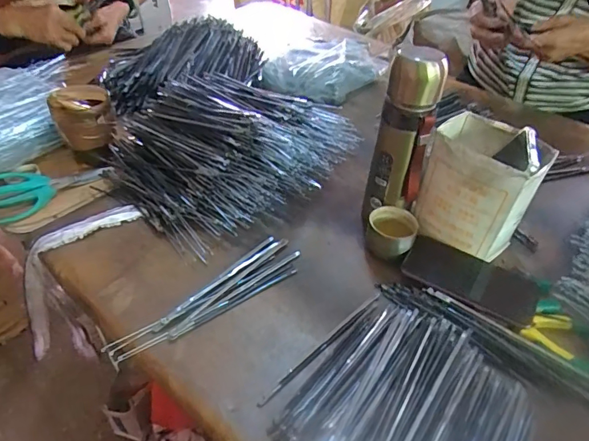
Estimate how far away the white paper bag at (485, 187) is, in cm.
56.0
